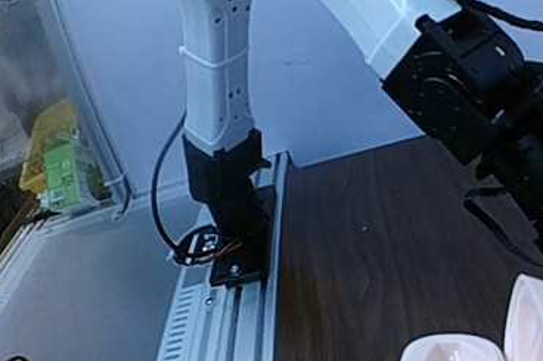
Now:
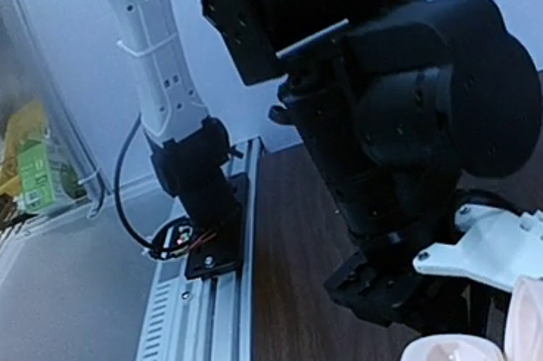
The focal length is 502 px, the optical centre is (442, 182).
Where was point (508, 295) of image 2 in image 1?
hidden
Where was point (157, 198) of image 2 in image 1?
[181, 205]
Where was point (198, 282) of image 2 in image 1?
[222, 289]
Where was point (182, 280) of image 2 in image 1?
[206, 286]
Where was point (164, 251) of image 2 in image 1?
[189, 257]
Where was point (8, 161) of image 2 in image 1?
[33, 158]
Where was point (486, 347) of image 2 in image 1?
on the gripper
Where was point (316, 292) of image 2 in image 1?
[341, 306]
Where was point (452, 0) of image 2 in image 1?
moved
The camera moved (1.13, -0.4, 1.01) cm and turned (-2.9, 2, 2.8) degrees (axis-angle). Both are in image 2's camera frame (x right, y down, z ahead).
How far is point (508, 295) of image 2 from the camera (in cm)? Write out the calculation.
In image 1: hidden, so can't triangulate
Depth ≈ 23.9 cm
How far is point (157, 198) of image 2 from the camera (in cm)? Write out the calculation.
In image 1: (181, 205)
Lens distortion: too large to triangulate
Depth ≈ 66.3 cm
